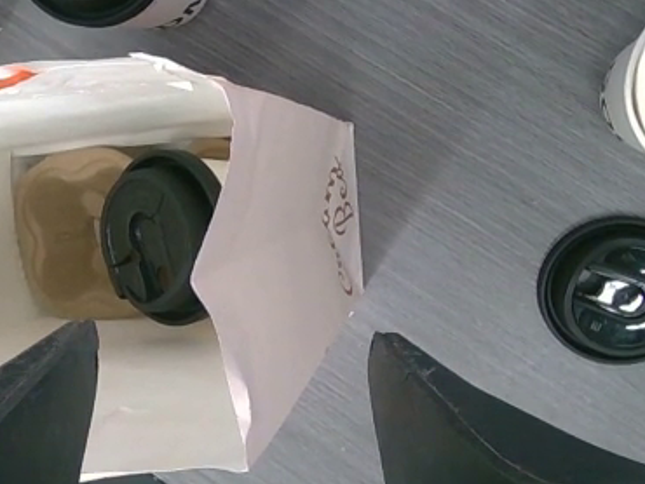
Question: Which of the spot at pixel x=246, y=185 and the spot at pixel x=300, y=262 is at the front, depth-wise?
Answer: The spot at pixel x=246, y=185

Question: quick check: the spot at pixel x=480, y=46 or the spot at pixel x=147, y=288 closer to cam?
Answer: The spot at pixel x=147, y=288

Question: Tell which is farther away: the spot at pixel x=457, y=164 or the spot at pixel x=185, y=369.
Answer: The spot at pixel x=457, y=164

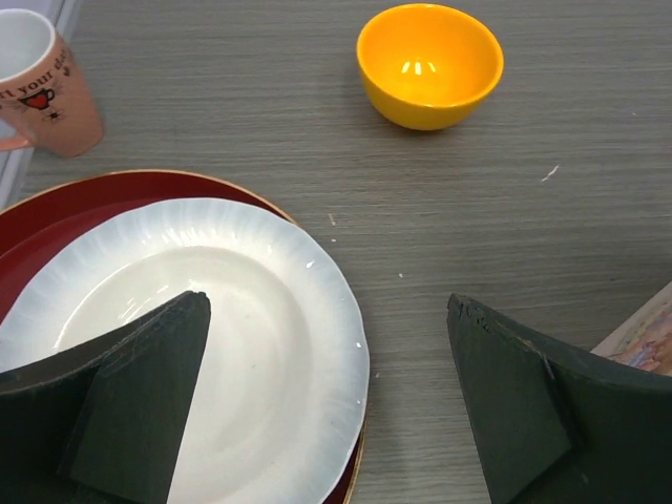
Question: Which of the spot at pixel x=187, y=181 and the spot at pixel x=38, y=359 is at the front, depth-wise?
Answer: The spot at pixel x=38, y=359

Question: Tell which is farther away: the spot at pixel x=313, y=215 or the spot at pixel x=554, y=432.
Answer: The spot at pixel x=313, y=215

